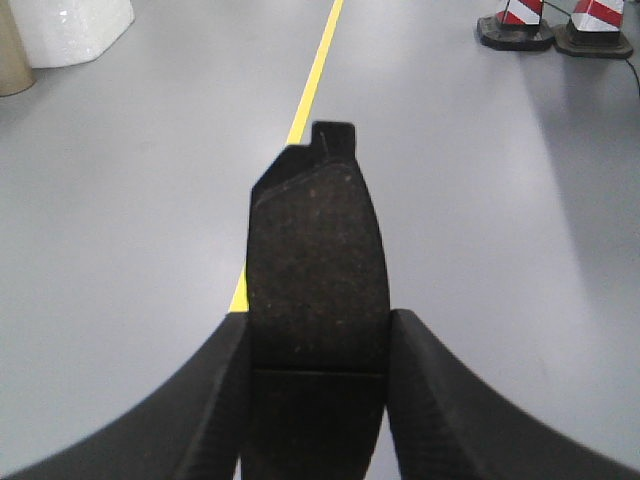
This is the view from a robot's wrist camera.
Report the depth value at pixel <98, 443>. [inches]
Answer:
3.1 in
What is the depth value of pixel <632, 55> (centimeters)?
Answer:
258.4 cm
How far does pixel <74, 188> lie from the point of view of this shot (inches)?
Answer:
72.3 in
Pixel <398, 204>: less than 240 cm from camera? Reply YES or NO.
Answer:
YES
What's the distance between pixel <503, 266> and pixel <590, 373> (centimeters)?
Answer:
38.4 cm
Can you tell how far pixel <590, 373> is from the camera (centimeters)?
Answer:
126.0 cm
